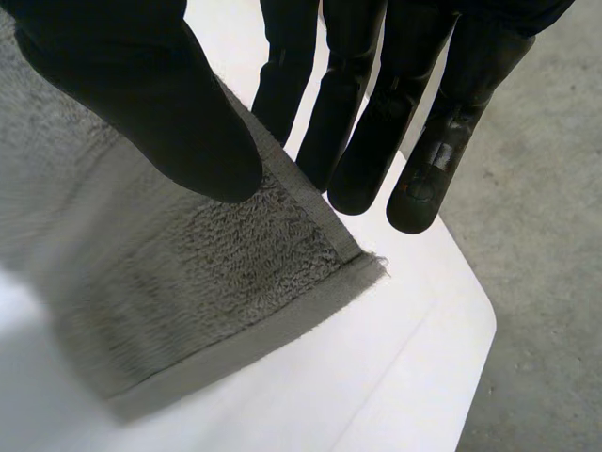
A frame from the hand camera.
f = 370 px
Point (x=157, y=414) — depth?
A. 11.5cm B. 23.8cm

B.

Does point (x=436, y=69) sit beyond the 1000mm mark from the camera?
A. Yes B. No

B.

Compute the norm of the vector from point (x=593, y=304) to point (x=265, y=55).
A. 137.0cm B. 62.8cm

B.

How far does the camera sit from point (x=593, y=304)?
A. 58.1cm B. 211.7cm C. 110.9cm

A.

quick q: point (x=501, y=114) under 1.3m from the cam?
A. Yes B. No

A.

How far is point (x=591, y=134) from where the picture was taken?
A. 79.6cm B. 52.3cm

B.

